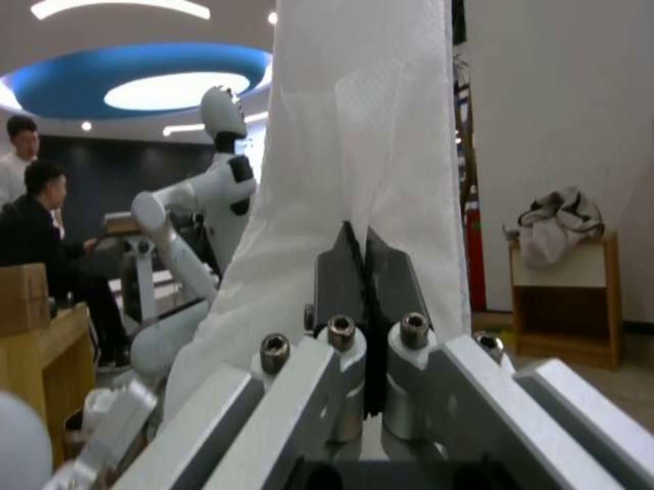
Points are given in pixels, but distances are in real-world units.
Going straight from the point at (471, 207) to the point at (554, 313) covers 0.80 metres.
In the depth comparison of the point at (381, 258) and the point at (510, 190), the closer one is the point at (381, 258).
The distance from the camera to the point at (471, 207) is 2.26 metres.
The distance from the camera to the point at (381, 160) comes out to 0.14 metres.
The estimated depth of the point at (486, 179) from the camera is 2.16 metres.
The camera sees the point at (554, 313) at a depth of 1.60 metres.
In camera coordinates, the point at (604, 341) has a depth of 1.45 metres.
